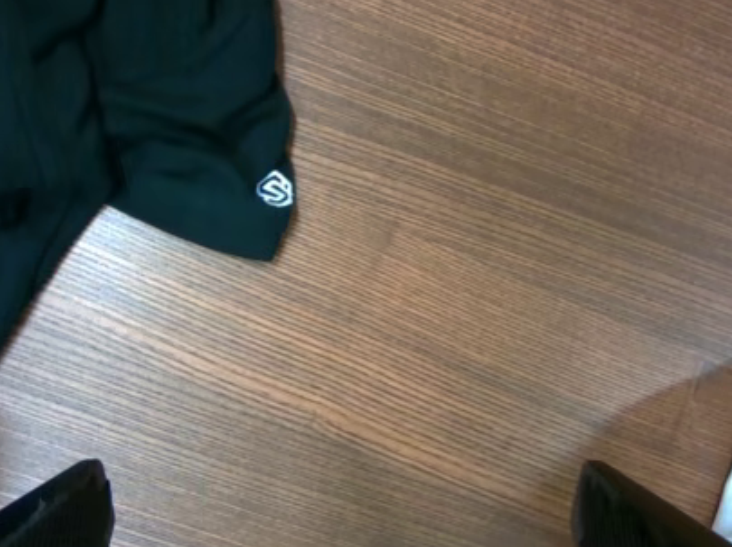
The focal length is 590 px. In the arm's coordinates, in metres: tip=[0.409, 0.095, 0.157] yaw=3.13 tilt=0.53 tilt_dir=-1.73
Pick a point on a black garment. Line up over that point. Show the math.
Black garment: pixel (8, 91)
Going straight down, the gripper lands at: (313, 384)
Error right in the picture ≈ -0.122 m
Error up in the picture ≈ 0.118 m
Picture right, in the arm's axes = (cos(yaw), sin(yaw)) = (cos(3.13), sin(3.13)) = (-1.000, 0.012)
Picture up, in the arm's axes = (-sin(yaw), cos(yaw)) = (-0.012, -1.000)
Move = error right × picture right + error up × picture up = -0.122 × (-1.000, 0.012) + 0.118 × (-0.012, -1.000) = (0.121, -0.119) m
Target = tip + move = (0.409, 0.095) + (0.121, -0.119) = (0.530, -0.024) m
Length of the move = √(0.121² + (-0.119)²) = 0.170 m
Lined up before the move (within 0.02 m)? 0.170 ≥ 0.02, so no
